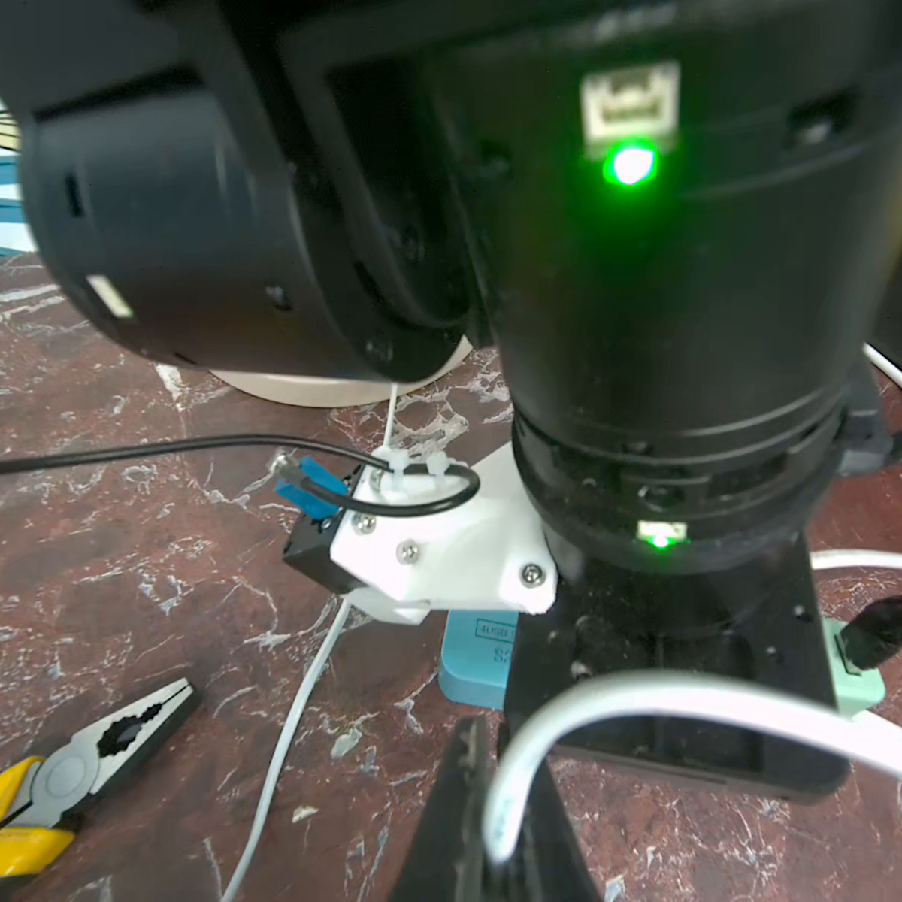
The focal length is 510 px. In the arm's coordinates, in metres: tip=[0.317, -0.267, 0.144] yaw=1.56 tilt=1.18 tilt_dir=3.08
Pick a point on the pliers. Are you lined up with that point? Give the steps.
Pliers: pixel (17, 824)
Spot straight below the gripper: (446, 823)
Error right in the image ≈ -0.147 m
Error up in the image ≈ -0.003 m
Image right, in the arm's axes = (cos(yaw), sin(yaw)) = (cos(1.56), sin(1.56)) = (0.011, 1.000)
Image up, in the arm's axes = (-sin(yaw), cos(yaw)) = (-1.000, 0.011)
Move = error right × image right + error up × image up = -0.147 × (0.011, 1.000) + (-0.003) × (-1.000, 0.011) = (0.001, -0.147) m
Target = tip + move = (0.317, -0.267) + (0.001, -0.147) = (0.318, -0.414) m
Distance to move = √(0.001² + (-0.147)²) = 0.147 m
Lined up (within 0.02 m)? 0.147 ≥ 0.02, so no
